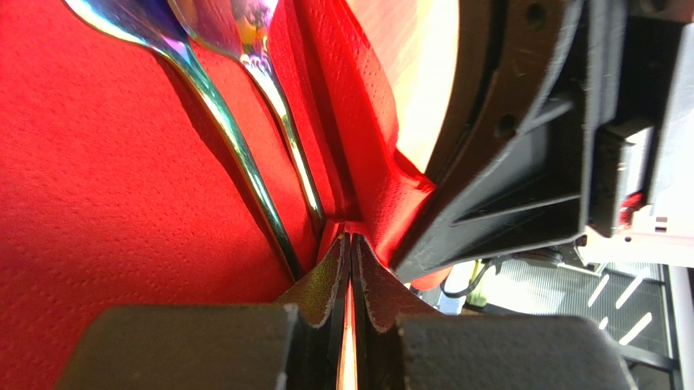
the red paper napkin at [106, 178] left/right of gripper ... Left
